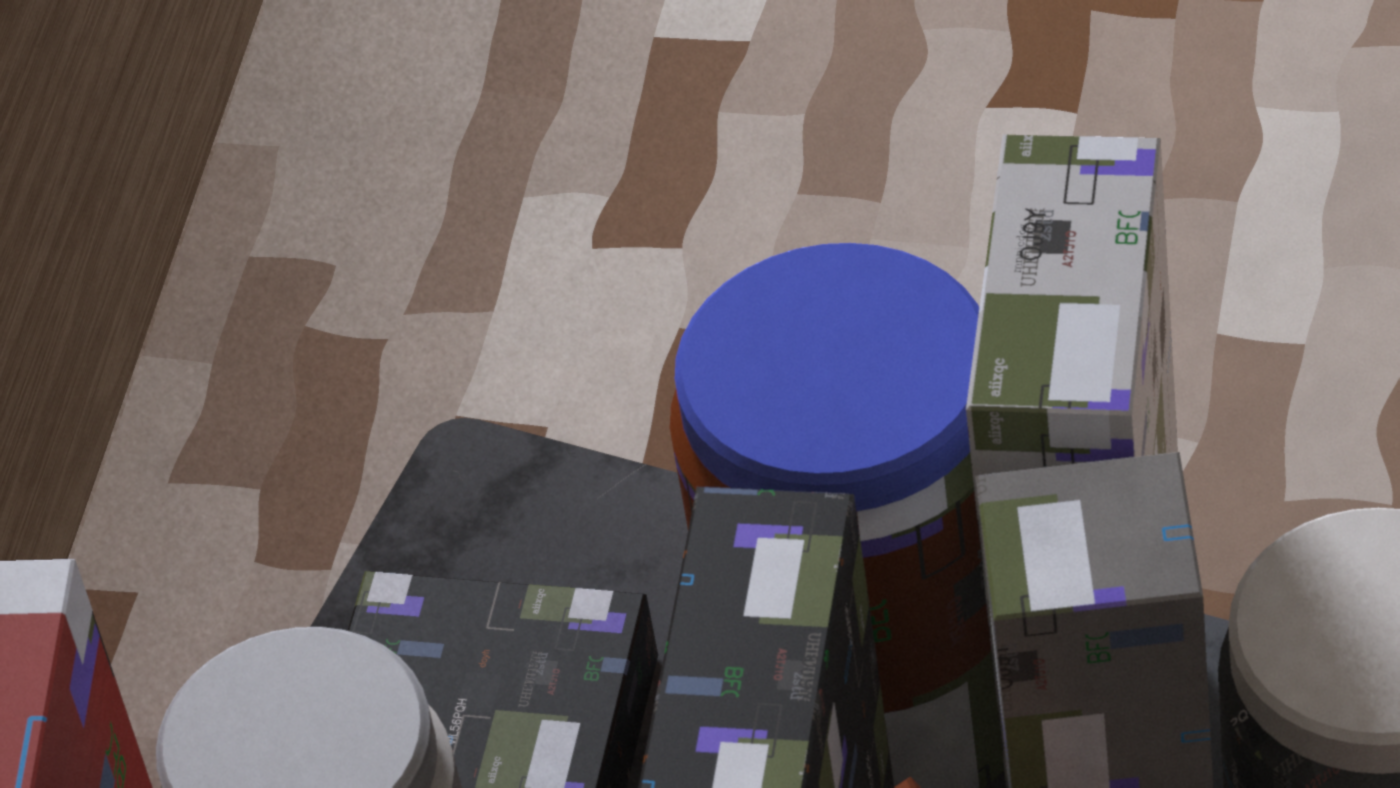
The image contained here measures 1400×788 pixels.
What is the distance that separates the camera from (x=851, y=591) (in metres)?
1.07

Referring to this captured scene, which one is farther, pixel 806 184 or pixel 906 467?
pixel 806 184

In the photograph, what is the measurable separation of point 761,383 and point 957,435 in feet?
0.16

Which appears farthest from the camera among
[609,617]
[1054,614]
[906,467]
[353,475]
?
[353,475]

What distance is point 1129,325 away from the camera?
3.488 ft

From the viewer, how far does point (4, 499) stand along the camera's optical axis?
2091mm

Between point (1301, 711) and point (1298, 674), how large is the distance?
11 mm

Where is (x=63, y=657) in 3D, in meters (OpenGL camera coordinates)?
(-0.147, -0.061, -1.094)

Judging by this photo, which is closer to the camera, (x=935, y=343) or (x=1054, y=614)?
(x=1054, y=614)

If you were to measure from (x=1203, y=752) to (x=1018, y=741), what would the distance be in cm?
4.2

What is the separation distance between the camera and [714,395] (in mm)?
1133

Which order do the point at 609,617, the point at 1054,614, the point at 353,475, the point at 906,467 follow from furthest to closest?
the point at 353,475
the point at 609,617
the point at 906,467
the point at 1054,614

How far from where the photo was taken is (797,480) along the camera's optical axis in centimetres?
111.5

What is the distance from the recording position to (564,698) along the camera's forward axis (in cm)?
122.1

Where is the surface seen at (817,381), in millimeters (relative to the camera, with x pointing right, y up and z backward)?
(28, 3, -1132)

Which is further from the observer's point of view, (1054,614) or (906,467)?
(906,467)

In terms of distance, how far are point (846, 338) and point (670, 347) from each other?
199 mm

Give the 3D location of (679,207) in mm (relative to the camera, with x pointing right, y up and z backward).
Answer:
(-6, 54, -1369)

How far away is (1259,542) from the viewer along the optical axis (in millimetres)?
1265

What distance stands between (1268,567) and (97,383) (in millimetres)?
1163

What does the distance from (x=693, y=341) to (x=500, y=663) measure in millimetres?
130

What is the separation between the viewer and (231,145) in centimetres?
140.6

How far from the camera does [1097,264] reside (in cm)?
107.6
